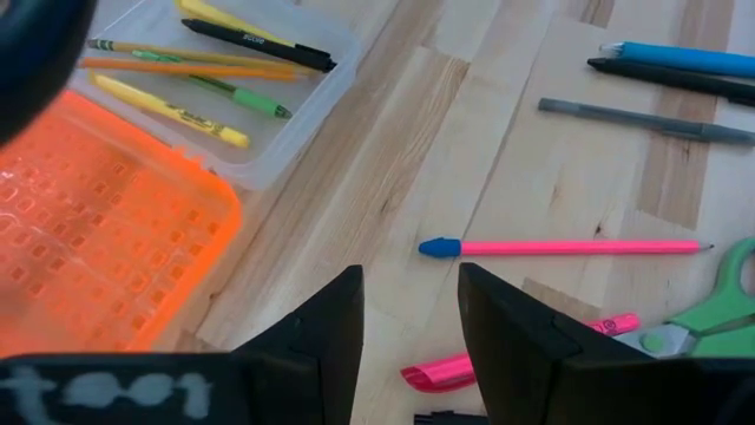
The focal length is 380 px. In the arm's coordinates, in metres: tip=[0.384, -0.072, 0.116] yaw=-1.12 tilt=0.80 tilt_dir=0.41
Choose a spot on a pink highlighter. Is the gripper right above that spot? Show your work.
Pink highlighter: pixel (444, 376)
Going straight down, the gripper lands at: (391, 341)
Error right in the picture ≈ 0.028 m
Error up in the picture ≈ -0.019 m
Picture right, in the arm's axes = (cos(yaw), sin(yaw)) = (cos(-1.12), sin(-1.12)) = (0.436, -0.900)
Picture up, in the arm's axes = (-sin(yaw), cos(yaw)) = (0.900, 0.436)
Move = error right × picture right + error up × picture up = 0.028 × (0.436, -0.900) + (-0.019) × (0.900, 0.436) = (-0.005, -0.033) m
Target = tip + move = (0.384, -0.072) + (-0.005, -0.033) = (0.379, -0.105) m
Distance to move = √((-0.005)² + (-0.033)²) = 0.033 m
Lined up (within 0.02 m)? 0.033 ≥ 0.02, so no
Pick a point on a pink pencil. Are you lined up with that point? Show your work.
Pink pencil: pixel (441, 248)
Going straight down, the gripper lands at: (391, 341)
Error right in the picture ≈ 0.031 m
Error up in the picture ≈ 0.052 m
Picture right, in the arm's axes = (cos(yaw), sin(yaw)) = (cos(-1.12), sin(-1.12)) = (0.436, -0.900)
Picture up, in the arm's axes = (-sin(yaw), cos(yaw)) = (0.900, 0.436)
Move = error right × picture right + error up × picture up = 0.031 × (0.436, -0.900) + 0.052 × (0.900, 0.436) = (0.060, -0.005) m
Target = tip + move = (0.384, -0.072) + (0.060, -0.005) = (0.444, -0.077) m
Distance to move = √(0.060² + (-0.005)²) = 0.060 m
Lined up (within 0.02 m)? 0.060 ≥ 0.02, so no
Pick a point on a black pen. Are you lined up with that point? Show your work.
Black pen: pixel (724, 87)
Going straight down, the gripper lands at: (391, 341)
Error right in the picture ≈ 0.245 m
Error up in the picture ≈ 0.174 m
Picture right, in the arm's axes = (cos(yaw), sin(yaw)) = (cos(-1.12), sin(-1.12)) = (0.436, -0.900)
Picture up, in the arm's axes = (-sin(yaw), cos(yaw)) = (0.900, 0.436)
Move = error right × picture right + error up × picture up = 0.245 × (0.436, -0.900) + 0.174 × (0.900, 0.436) = (0.263, -0.145) m
Target = tip + move = (0.384, -0.072) + (0.263, -0.145) = (0.647, -0.217) m
Distance to move = √(0.263² + (-0.145)²) = 0.300 m
Lined up (within 0.02 m)? 0.300 ≥ 0.02, so no
